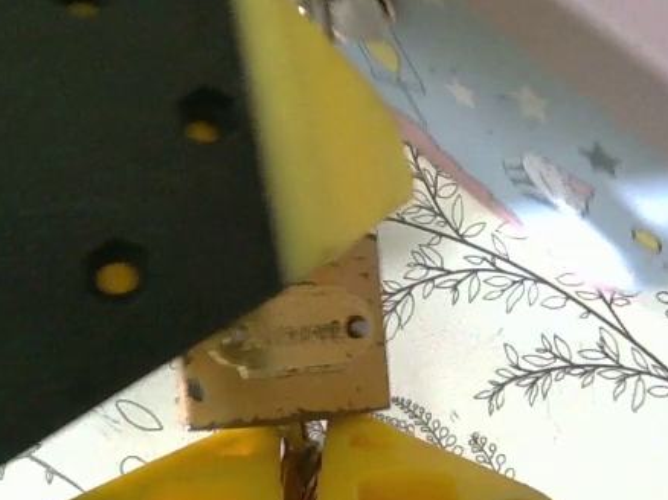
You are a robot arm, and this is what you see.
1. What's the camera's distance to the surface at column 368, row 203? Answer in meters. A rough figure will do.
0.07 meters
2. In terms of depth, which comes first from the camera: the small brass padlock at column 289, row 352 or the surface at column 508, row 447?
The small brass padlock at column 289, row 352
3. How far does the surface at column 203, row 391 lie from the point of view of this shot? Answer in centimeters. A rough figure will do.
8 centimeters
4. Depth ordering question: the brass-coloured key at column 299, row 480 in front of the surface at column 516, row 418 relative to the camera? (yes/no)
Yes
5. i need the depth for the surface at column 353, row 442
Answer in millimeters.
82 millimeters
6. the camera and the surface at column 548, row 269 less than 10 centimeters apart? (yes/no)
No
